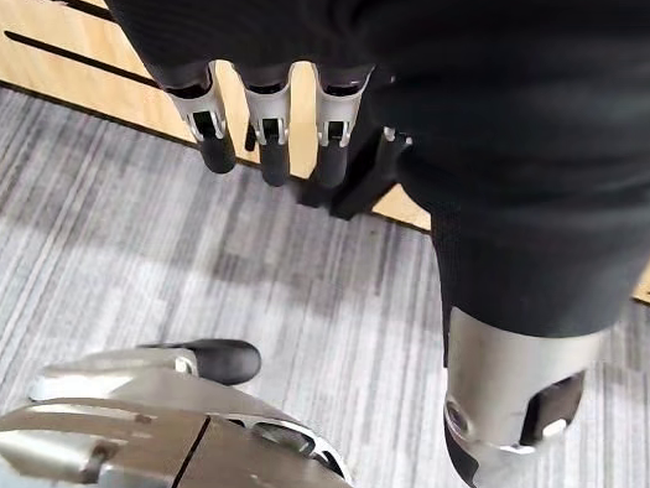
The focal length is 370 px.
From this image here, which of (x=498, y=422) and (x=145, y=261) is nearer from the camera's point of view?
(x=498, y=422)

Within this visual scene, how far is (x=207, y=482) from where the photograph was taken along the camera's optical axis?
0.127 meters

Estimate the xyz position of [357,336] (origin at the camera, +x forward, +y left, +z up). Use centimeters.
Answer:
(67.2, -5.8, -16.9)

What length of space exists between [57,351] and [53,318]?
50 millimetres

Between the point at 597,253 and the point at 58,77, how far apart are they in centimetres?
67.7

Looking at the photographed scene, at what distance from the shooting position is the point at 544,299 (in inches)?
2.75

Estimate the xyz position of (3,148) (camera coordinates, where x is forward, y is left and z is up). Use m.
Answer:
(0.618, 0.534, 0.158)

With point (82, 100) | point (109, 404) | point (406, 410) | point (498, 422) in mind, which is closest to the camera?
point (498, 422)

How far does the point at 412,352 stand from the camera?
0.692 m

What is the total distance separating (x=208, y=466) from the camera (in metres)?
0.137

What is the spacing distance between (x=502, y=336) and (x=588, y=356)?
0.017 meters

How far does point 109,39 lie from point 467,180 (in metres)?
0.534

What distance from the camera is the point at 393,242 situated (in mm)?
771

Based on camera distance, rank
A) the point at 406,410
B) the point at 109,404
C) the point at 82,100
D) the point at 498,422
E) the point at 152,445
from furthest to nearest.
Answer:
1. the point at 406,410
2. the point at 82,100
3. the point at 109,404
4. the point at 152,445
5. the point at 498,422

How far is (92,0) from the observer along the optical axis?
0.414 m

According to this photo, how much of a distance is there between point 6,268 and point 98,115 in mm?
307

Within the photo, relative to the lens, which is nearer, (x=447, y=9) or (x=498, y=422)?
(x=447, y=9)

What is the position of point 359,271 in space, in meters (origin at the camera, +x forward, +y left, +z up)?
(0.722, -0.066, -0.055)

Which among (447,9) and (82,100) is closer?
(447,9)

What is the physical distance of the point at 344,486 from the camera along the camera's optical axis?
6.36 inches

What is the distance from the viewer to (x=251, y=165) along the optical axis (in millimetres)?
739

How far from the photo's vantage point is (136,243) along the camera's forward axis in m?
0.621

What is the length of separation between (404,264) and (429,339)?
0.507 ft
